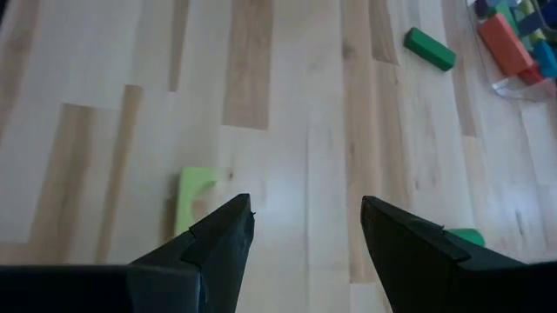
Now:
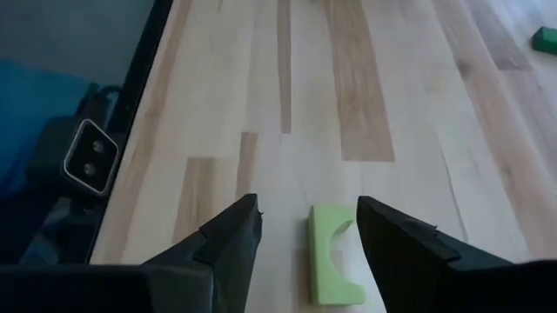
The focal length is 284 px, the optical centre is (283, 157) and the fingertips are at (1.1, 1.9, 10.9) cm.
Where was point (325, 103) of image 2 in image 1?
[216, 66]
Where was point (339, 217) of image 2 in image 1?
[205, 177]
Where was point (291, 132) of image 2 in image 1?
[176, 91]
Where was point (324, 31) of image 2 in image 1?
out of view
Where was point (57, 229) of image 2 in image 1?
out of view
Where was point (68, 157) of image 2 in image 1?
out of view
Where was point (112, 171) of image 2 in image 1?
out of view
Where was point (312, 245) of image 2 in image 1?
[177, 197]
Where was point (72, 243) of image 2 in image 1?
out of view
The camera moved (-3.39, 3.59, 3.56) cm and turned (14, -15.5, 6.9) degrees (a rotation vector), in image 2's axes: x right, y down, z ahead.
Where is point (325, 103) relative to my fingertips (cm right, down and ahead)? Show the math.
Match in image 1: (216, 66)
Lens distortion: small
Without the rotation = (216, 66) rotated by (-14, 15.5, -6.9) degrees = (290, 144)
Parallax in y = 144 − 103 = 41 px
Pixels from centre = 144 − 157 = -13 px
Depth = (focal length × move down − pixels from centre × move ahead) / parallax = (284 × 3.59 − (-13) × 3.56) / 41 = (1019.56 − (-46.28)) / 41 = 1065.84 / 41 = 26.0 cm
Right of the camera = (x − centre x) × depth / focal length = (325 − 283) × 26.0 / 284 = 3.8 cm
Down from the camera = (y − centre y) × depth / focal length = (103 − 157) × 26.0 / 284 = -4.9 cm
Offset = (right, down, depth) − fingertips = (3.8, -4.9, 26.0) − (1.1, 1.9, 10.9) = (2.7, -6.8, 15.1) cm
Between the fingers? no
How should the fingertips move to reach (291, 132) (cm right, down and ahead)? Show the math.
Match in image 1: (176, 91)
Lens distortion: small
Without the rotation = (176, 91) rotated by (-14, 15.5, -6.9) degrees = (256, 171)
Parallax in y = 171 − 132 = 39 px
Pixels from centre = 171 − 157 = 14 px
Depth = (focal length × move down − pixels from centre × move ahead) / parallax = (284 × 3.59 − 14 × 3.56) / 39 = (1019.56 − 49.84) / 39 = 969.72 / 39 = 24.9 cm
Right of the camera = (x − centre x) × depth / focal length = (291 − 283) × 24.9 / 284 = 0.7 cm
Down from the camera = (y − centre y) × depth / focal length = (132 − 157) × 24.9 / 284 = -2.2 cm
Offset = (right, down, depth) − fingertips = (0.7, -2.2, 24.9) − (1.1, 1.9, 10.9) = (-0.4, -4.1, 14.0) cm
Between the fingers? no
